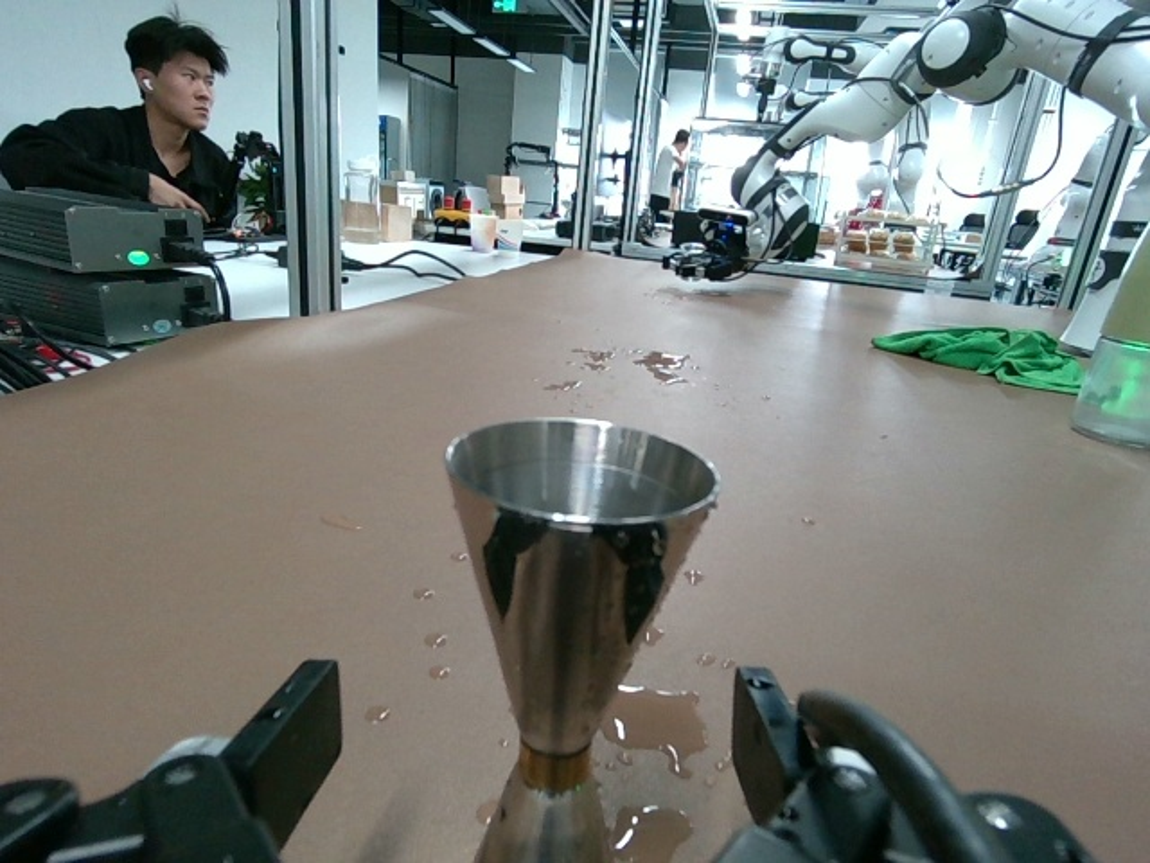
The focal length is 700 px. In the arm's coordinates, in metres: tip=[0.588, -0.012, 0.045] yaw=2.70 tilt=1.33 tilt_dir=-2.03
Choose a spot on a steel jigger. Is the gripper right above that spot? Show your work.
Steel jigger: pixel (581, 612)
Where the gripper would land: (536, 702)
Offset right in the image ~ 0.006 m
Offset up in the image ~ -0.044 m (as if seen from straight overhead; perspective puts the point's pixel above the landing spot)
Image right, in the arm's axes = (cos(yaw), sin(yaw)) = (cos(2.70), sin(2.70)) = (-0.904, 0.427)
Image up, in the arm's axes = (-sin(yaw), cos(yaw)) = (-0.427, -0.904)
Move = offset right * image right + offset up * image up = 0.006 * (-0.904, 0.427) + (-0.044) * (-0.427, -0.904) = (0.013, 0.042) m
Goal = tip + move = (0.588, -0.012) + (0.013, 0.042) = (0.601, 0.030) m
Distance to move = sqrt(0.013**2 + 0.042**2) = 0.044 m
Lined up (within 0.02 m)? 0.044 >= 0.02, so no
